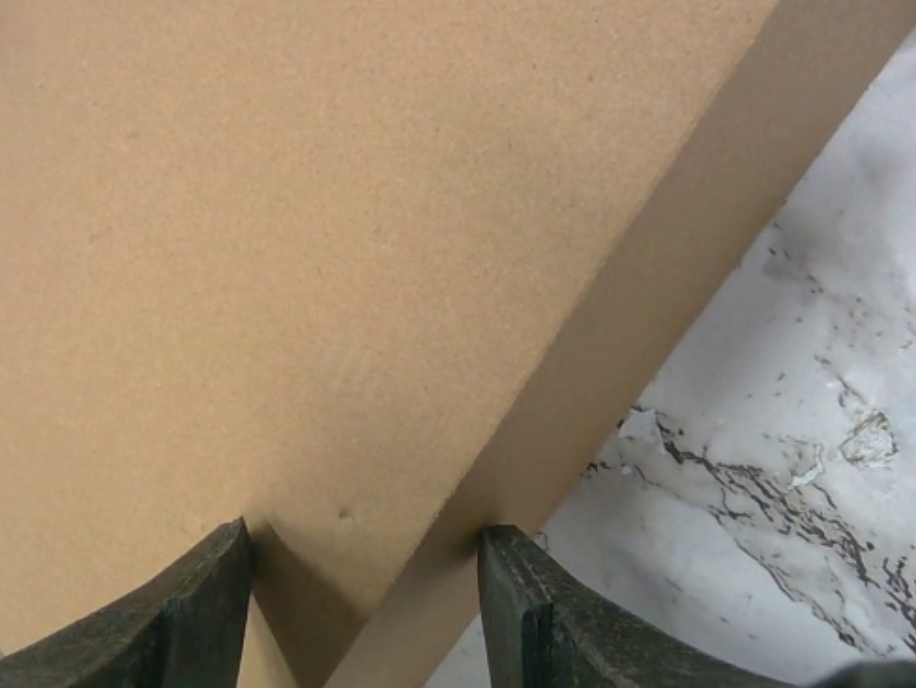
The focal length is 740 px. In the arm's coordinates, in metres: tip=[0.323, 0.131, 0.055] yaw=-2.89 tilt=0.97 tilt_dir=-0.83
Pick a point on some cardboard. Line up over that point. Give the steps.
Cardboard: at (332, 265)
Spot straight below the gripper: (366, 536)
Gap right in the picture ≈ 0.004 m
Gap up in the picture ≈ 0.052 m
Picture right, in the arm's axes = (cos(yaw), sin(yaw)) = (cos(-2.89), sin(-2.89)) = (-0.969, -0.249)
Picture up, in the arm's axes = (-sin(yaw), cos(yaw)) = (0.249, -0.969)
Move = gap right × picture right + gap up × picture up = 0.004 × (-0.969, -0.249) + 0.052 × (0.249, -0.969) = (0.009, -0.051) m
Target = tip + move = (0.323, 0.131) + (0.009, -0.051) = (0.332, 0.080) m
Length of the move = √(0.009² + (-0.051)²) = 0.052 m
Lined up to begin with (within 0.02 m)? 0.052 ≥ 0.02, so no
